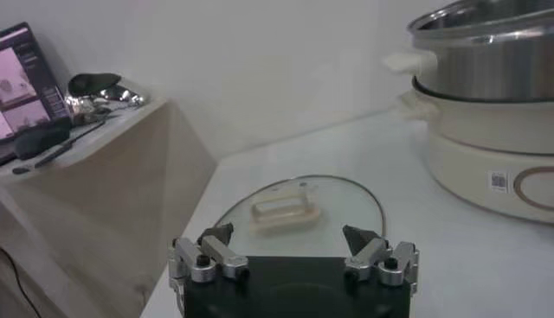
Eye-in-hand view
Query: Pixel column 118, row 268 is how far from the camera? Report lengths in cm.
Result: 105
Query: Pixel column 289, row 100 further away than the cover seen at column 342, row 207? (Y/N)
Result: Y
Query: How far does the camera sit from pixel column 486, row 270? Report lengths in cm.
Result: 29
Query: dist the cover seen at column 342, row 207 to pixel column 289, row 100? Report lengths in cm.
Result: 36
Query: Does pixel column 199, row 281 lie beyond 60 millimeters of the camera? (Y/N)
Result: Y
